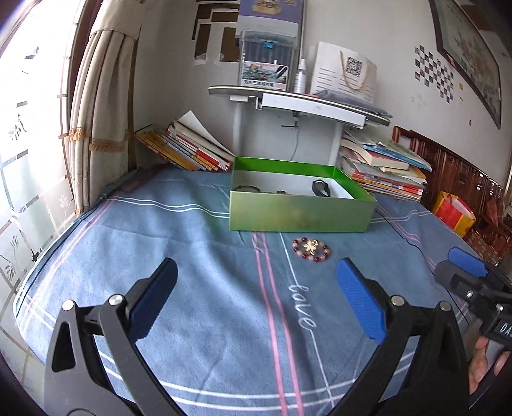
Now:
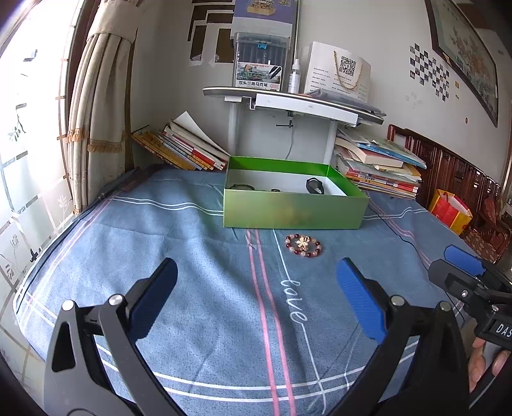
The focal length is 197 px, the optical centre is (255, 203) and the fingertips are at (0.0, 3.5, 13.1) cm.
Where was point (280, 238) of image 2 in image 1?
[287, 242]
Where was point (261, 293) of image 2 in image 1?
[269, 299]
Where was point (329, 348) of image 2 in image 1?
[338, 354]
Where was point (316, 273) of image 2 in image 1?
[324, 277]
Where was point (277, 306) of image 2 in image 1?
[285, 312]
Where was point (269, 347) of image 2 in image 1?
[277, 354]
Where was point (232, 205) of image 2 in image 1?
[238, 207]
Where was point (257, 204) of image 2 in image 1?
[264, 206]
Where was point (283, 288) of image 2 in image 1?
[291, 293]
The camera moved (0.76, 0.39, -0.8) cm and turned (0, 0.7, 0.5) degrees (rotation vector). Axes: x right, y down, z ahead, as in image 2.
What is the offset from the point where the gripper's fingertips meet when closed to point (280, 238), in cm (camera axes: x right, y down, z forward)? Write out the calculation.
Match in image 1: (287, 242)
Lens distortion: small
Corrected for the turn = (287, 242) rotated by (0, -0.7, -0.5) degrees = (285, 242)
Shift in x = 285 − 280 = 5 px, too small to triangulate
Estimated depth ≈ 32.5 cm
Right of the camera ≈ 4.1 cm
Down from the camera ≈ 6.0 cm
Offset = (right, down, depth) − fingertips = (4.1, 6.0, 32.5) − (0.0, 3.5, 13.1) = (4.1, 2.5, 19.4) cm
If I closed now, would that point be between the fingertips? no
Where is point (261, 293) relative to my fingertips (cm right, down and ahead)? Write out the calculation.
Match in image 1: (269, 299)
Lens distortion: small
Corrected for the turn = (269, 299) rotated by (0, -0.7, -0.5) degrees = (267, 299)
Shift in x = 267 − 261 = 6 px, too small to triangulate
Estimated depth ≈ 22.1 cm
Right of the camera ≈ 0.7 cm
Down from the camera ≈ 11.0 cm
Offset = (right, down, depth) − fingertips = (0.7, 11.0, 22.1) − (0.0, 3.5, 13.1) = (0.7, 7.5, 9.0) cm
If I closed now, would that point be between the fingertips? no
